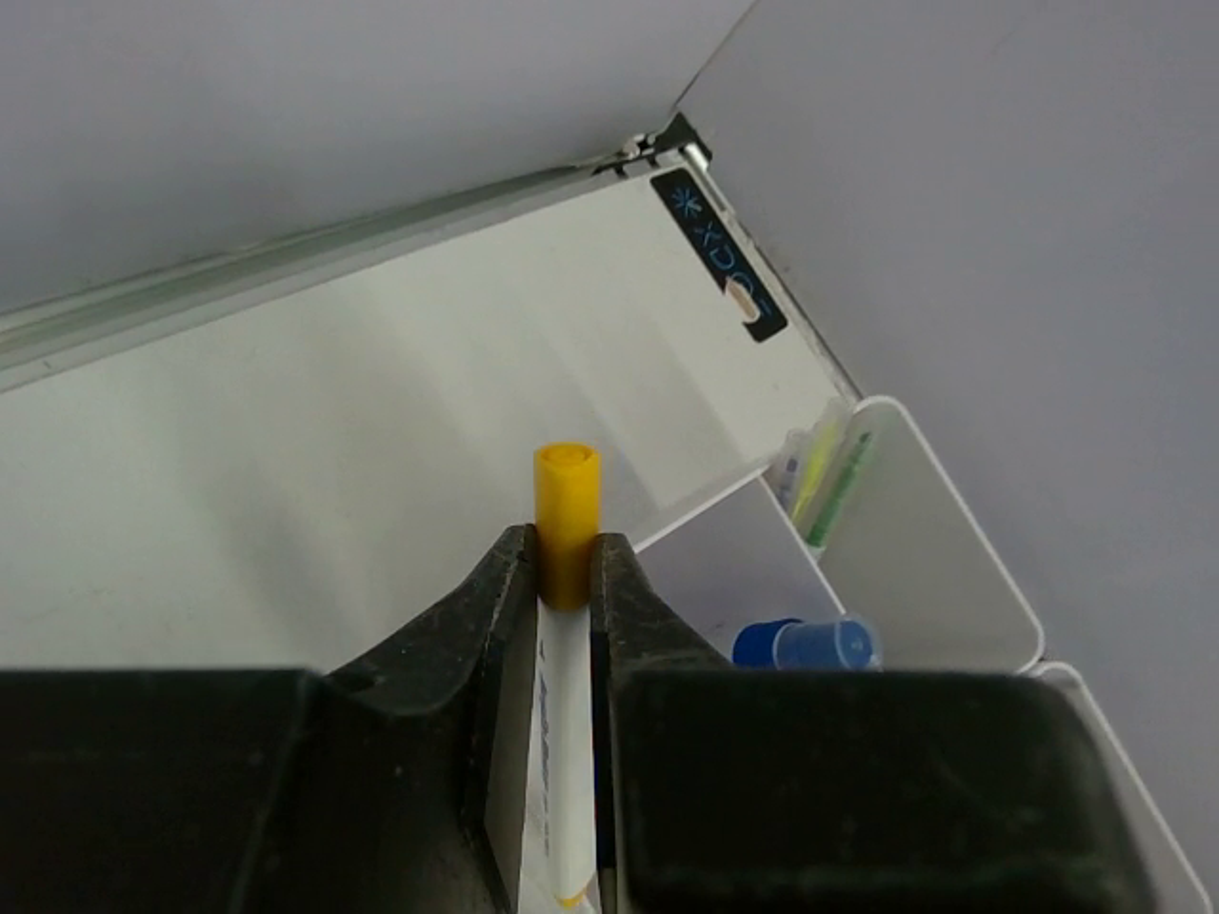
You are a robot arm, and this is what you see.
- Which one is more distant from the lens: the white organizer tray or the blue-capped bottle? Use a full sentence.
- Comparing the blue-capped bottle and the white organizer tray, the more distant object is the white organizer tray.
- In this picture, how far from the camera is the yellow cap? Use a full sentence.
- The picture puts the yellow cap at a depth of 5.2 in.
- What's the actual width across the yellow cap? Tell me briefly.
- The yellow cap measures 0.4 in across.
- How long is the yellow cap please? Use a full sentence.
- The overall length of the yellow cap works out to 1.2 in.
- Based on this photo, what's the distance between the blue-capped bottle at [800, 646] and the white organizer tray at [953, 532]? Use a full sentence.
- The straight-line distance between the blue-capped bottle and the white organizer tray is 2.9 in.
